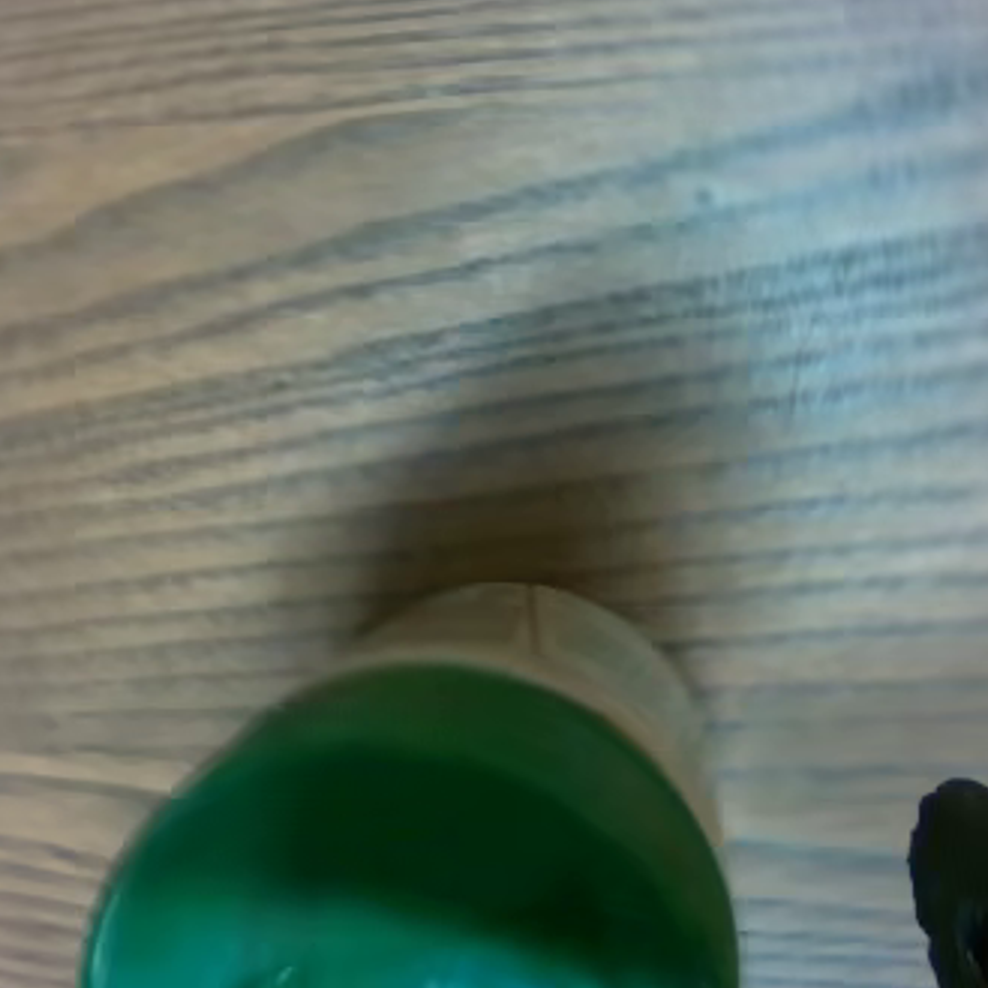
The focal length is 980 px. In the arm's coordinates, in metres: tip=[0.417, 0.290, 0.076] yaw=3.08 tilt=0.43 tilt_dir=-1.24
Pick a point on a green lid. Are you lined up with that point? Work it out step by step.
Green lid: at (430, 854)
Going straight down, the gripper lands at: (448, 828)
Gap right in the picture ≈ 0.001 m
Gap up in the picture ≈ 0.002 m
Picture right, in the arm's axes = (cos(yaw), sin(yaw)) = (cos(3.08), sin(3.08)) = (-0.998, 0.062)
Picture up, in the arm's axes = (-sin(yaw), cos(yaw)) = (-0.062, -0.998)
Move = gap right × picture right + gap up × picture up = 0.001 × (-0.998, 0.062) + 0.002 × (-0.062, -0.998) = (-0.001, -0.002) m
Goal = tip + move = (0.417, 0.290) + (-0.001, -0.002) = (0.416, 0.288) m
Length of the move = √((-0.001)² + (-0.002)²) = 0.002 m
Lined up (within 0.02 m)? 0.002 < 0.02, so yes
